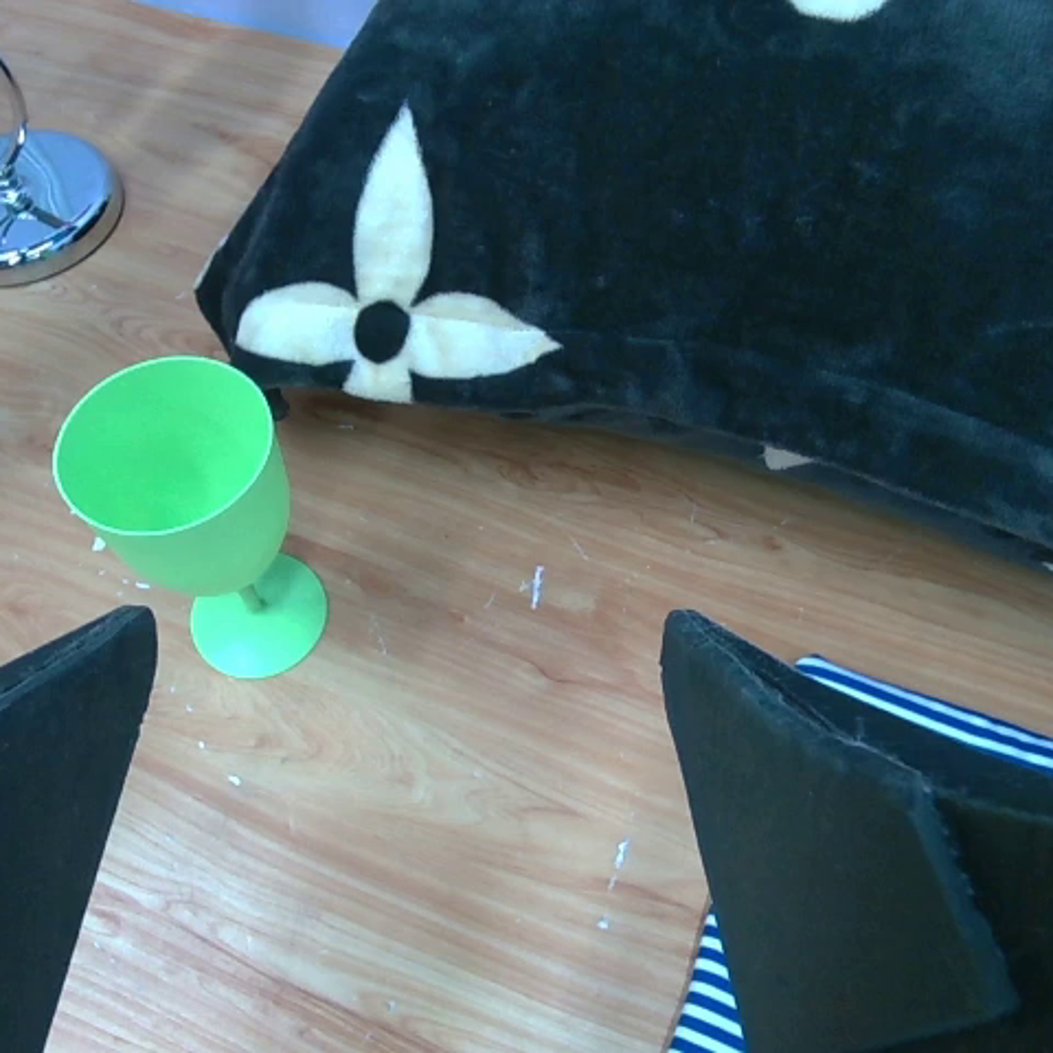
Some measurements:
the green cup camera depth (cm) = 36.9
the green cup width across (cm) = 7.7
